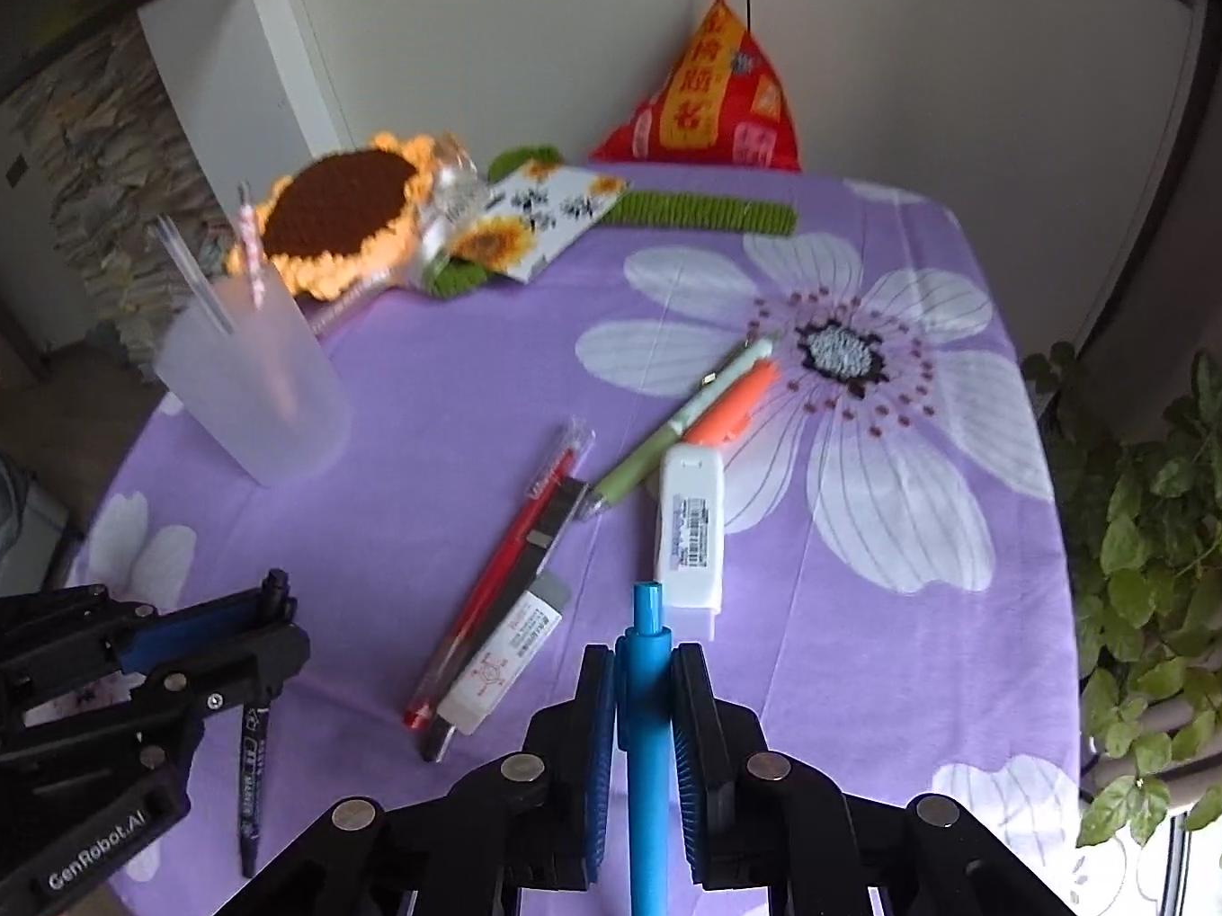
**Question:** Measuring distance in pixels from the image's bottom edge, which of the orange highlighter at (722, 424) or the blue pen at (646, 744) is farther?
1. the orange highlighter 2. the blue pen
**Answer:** 1

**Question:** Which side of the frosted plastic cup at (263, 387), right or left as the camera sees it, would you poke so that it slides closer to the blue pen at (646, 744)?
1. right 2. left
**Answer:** 2

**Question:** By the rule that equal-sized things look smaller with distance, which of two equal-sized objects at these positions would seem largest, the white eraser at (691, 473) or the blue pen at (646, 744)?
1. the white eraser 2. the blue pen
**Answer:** 2

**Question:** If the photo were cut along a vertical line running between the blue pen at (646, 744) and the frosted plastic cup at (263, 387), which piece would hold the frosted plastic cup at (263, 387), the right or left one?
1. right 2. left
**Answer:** 2

